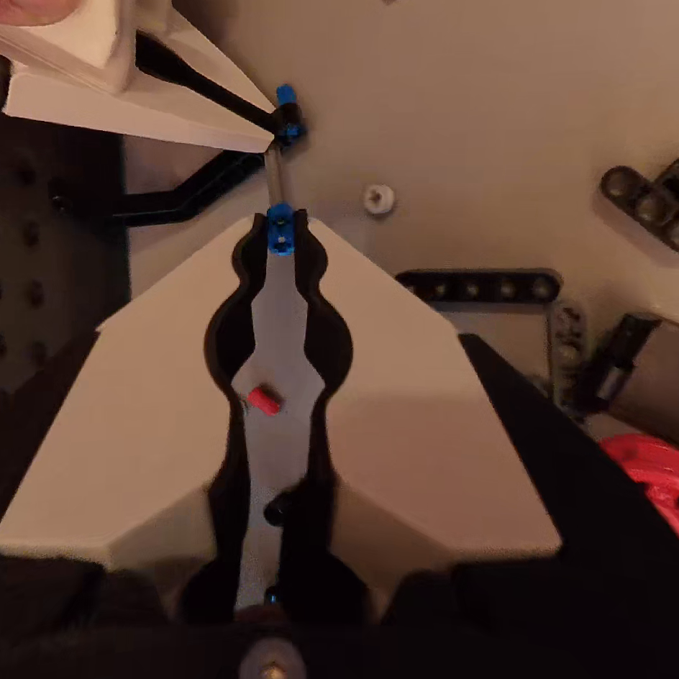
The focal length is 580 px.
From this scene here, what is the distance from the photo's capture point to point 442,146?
145mm

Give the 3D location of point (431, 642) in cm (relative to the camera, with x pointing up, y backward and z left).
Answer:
(-2.6, -5.6, -0.7)

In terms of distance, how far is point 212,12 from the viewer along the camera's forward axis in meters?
0.16

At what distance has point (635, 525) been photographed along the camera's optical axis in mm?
73

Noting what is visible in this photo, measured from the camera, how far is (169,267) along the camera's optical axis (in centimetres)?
19.1

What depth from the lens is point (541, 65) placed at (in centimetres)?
13.2

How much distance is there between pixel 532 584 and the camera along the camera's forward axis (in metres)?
0.07

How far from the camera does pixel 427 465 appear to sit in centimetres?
7.6

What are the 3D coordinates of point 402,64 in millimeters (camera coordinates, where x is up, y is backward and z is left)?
(72, -144, -15)

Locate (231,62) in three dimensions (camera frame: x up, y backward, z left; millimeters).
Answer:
(80, -153, 32)

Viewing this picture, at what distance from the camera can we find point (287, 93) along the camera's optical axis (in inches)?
6.08

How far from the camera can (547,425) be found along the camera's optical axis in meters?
0.08
